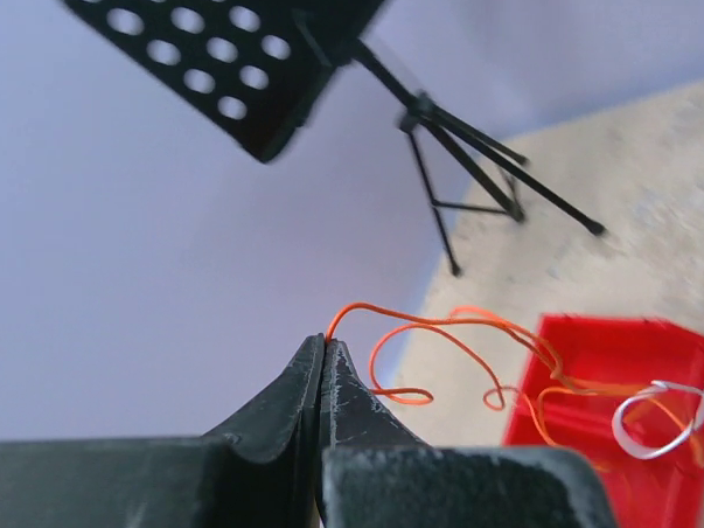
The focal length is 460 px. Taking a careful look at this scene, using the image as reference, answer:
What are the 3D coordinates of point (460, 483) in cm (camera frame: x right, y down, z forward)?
(0.8, 1.5, 3.2)

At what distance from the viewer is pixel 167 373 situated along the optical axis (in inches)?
25.89

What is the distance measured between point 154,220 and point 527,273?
1.880 ft

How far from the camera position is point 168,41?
1.555 feet

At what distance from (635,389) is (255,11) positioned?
604 millimetres

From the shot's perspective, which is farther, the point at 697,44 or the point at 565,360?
the point at 697,44

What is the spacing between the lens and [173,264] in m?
0.660

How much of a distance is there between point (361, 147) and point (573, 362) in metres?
0.511

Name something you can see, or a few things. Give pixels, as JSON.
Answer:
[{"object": "orange-red cable", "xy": [437, 326]}]

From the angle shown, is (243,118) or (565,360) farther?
(565,360)

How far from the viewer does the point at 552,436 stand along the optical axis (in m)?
0.527

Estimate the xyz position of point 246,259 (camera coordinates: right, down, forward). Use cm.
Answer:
(-16.8, -0.6, 72.7)

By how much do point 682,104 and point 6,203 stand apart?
0.938 meters

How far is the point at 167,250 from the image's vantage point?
65.6 centimetres

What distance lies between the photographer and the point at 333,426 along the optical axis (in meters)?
0.077

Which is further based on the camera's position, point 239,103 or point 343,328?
point 343,328

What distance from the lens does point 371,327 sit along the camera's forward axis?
2.784 ft

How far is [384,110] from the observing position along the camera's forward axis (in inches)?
34.72
